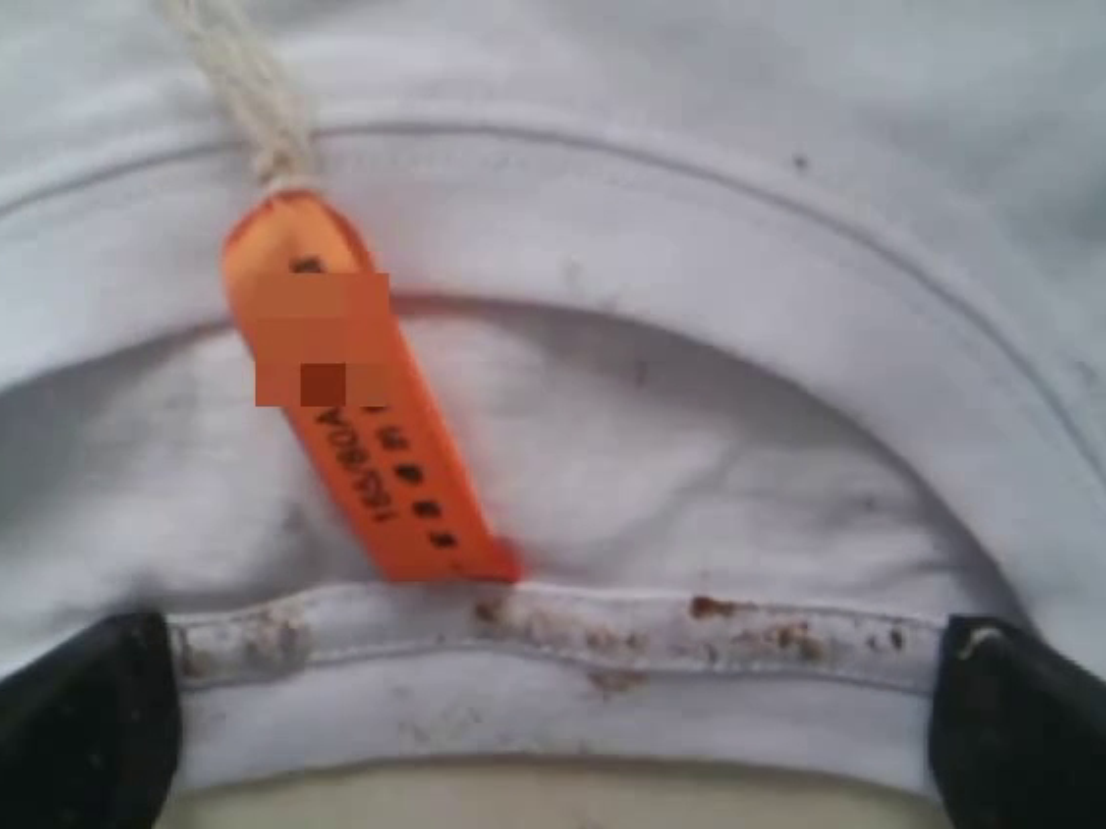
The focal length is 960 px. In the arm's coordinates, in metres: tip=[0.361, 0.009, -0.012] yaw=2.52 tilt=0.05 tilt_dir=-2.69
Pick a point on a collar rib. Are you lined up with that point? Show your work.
Collar rib: at (576, 649)
Going straight down, the gripper lands at: (565, 685)
Error right in the image ≈ 0.001 m
Error up in the image ≈ 0.008 m
Image right, in the arm's axes = (cos(yaw), sin(yaw)) = (cos(2.52), sin(2.52)) = (-0.813, 0.582)
Image up, in the arm's axes = (-sin(yaw), cos(yaw)) = (-0.582, -0.813)
Move = error right × image right + error up × image up = 0.001 × (-0.813, 0.582) + 0.008 × (-0.582, -0.813) = (-0.005, -0.006) m
New position = tip + move = (0.361, 0.009) + (-0.005, -0.006) = (0.356, 0.003) m
Distance to move = √((-0.005)² + (-0.006)²) = 0.008 m
Lined up (within 0.02 m)? 0.008 < 0.02, so yes
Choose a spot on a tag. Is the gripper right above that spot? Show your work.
Tag: at (358, 411)
Going straight down, the gripper lands at: (565, 685)
Error right in the image ≈ -0.020 m
Error up in the image ≈ 0.040 m
Image right, in the arm's axes = (cos(yaw), sin(yaw)) = (cos(2.52), sin(2.52)) = (-0.813, 0.582)
Image up, in the arm's axes = (-sin(yaw), cos(yaw)) = (-0.582, -0.813)
Move = error right × image right + error up × image up = -0.020 × (-0.813, 0.582) + 0.040 × (-0.582, -0.813) = (-0.007, -0.044) m
New position = tip + move = (0.361, 0.009) + (-0.007, -0.044) = (0.354, -0.035) m
Distance to move = √((-0.007)² + (-0.044)²) = 0.045 m
Lined up (within 0.02 m)? 0.045 ≥ 0.02, so no
